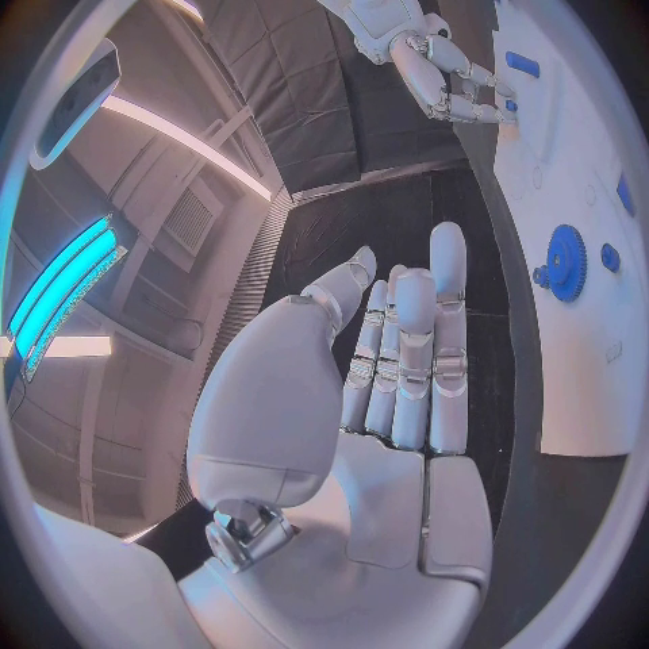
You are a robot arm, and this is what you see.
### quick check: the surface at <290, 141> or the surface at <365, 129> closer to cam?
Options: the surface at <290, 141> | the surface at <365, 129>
the surface at <365, 129>

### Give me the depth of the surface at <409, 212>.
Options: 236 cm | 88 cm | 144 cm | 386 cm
88 cm

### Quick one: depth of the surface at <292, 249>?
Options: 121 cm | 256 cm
121 cm

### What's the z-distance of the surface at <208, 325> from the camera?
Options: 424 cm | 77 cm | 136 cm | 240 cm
136 cm

